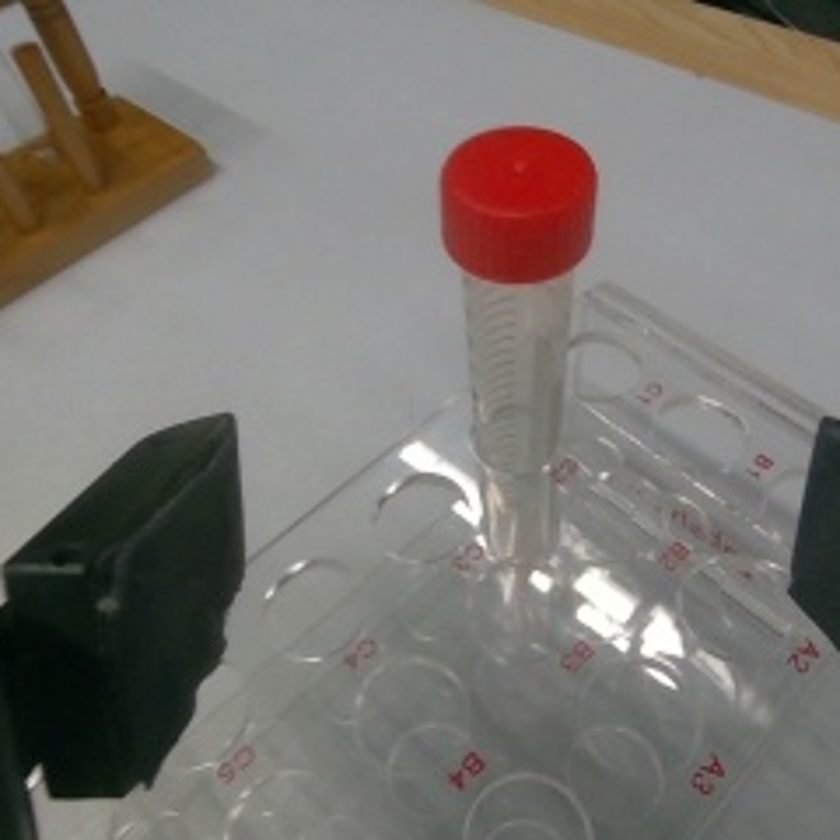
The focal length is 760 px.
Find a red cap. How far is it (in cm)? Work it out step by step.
Position in the image: (519, 183)
Edge pixels: (519, 127), (519, 281)
Size in the image = 281 - 127 = 154 px
Real size ≈ 2.1 cm
Depth = focal length * real size / size in the image = 760 * 2.1 / 154 = 10.4 cm
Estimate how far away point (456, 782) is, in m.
0.110
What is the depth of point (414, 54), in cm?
36.8
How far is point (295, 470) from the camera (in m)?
0.227
